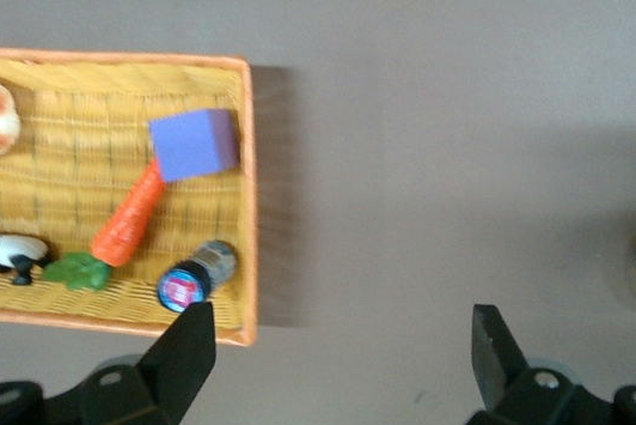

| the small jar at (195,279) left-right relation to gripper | Left |
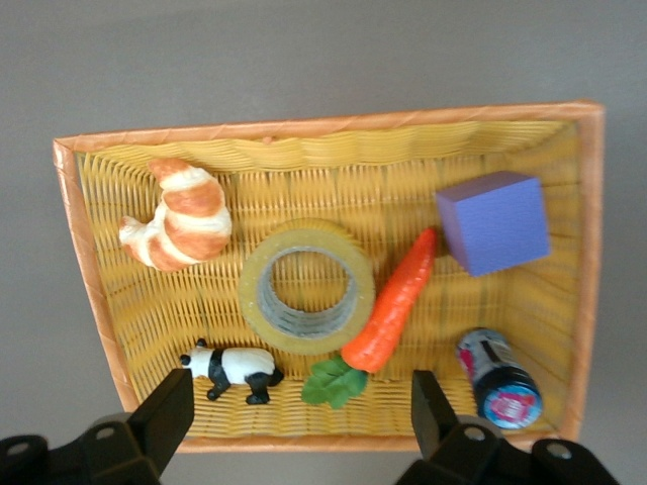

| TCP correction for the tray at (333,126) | 0.02 m to the right, then 0.14 m up |
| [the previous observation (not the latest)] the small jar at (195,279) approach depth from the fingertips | 0.26 m |
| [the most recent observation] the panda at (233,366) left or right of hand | Left |
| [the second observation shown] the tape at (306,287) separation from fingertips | 0.21 m |
